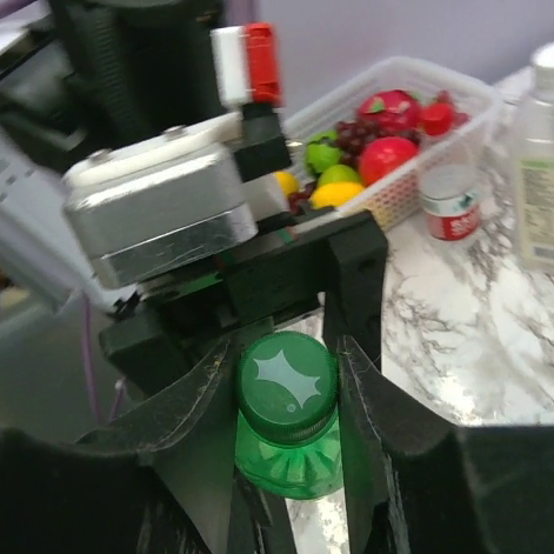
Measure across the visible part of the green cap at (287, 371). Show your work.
Actual span ~ 3.0 cm
Opposite edges: (287, 332), (287, 442)
Apparent span = 442 - 332 = 110 px
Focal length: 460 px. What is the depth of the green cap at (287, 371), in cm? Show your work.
Distance from the camera = focal length * actual span / apparent span = 460 * 3.0 / 110 = 12.5 cm
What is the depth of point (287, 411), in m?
0.121
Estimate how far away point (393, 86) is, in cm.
72.4
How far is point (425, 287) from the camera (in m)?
0.547
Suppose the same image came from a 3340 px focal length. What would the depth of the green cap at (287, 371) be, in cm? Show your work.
Distance from the camera = focal length * actual span / apparent span = 3340 * 3.0 / 110 = 91.1 cm
